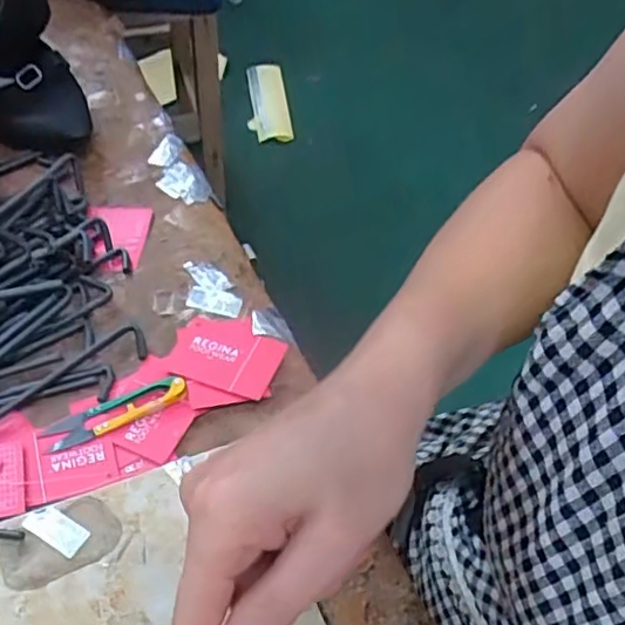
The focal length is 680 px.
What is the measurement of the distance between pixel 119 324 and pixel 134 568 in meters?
0.18

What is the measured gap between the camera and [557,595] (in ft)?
0.90

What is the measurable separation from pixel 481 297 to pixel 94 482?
0.843ft

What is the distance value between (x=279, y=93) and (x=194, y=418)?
1.57 meters

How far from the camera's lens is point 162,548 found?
0.39 metres

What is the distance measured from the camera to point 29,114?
0.61 metres

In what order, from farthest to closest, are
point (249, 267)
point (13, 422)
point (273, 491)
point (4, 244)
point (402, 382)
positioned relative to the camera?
point (249, 267), point (4, 244), point (13, 422), point (402, 382), point (273, 491)

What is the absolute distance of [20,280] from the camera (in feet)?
1.59

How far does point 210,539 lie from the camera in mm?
207

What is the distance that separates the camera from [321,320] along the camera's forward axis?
206.3 centimetres

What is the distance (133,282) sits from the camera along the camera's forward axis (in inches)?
20.68

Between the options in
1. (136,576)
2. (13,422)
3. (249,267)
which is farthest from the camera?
(249,267)

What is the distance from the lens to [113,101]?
666 millimetres

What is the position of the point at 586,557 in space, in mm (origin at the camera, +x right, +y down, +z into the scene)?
(108, 98, 262)

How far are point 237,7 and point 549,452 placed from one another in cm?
194.7

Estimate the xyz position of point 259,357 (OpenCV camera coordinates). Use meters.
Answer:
(-0.039, 0.035, 0.482)

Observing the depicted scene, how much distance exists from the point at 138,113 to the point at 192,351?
271mm

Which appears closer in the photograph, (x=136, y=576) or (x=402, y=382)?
(x=402, y=382)

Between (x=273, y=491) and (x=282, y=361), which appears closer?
(x=273, y=491)

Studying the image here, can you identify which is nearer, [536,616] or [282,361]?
[536,616]

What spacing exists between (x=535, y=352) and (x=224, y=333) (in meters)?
0.26

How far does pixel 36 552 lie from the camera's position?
37.3 cm

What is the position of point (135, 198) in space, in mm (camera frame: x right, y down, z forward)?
(-152, -88, 601)
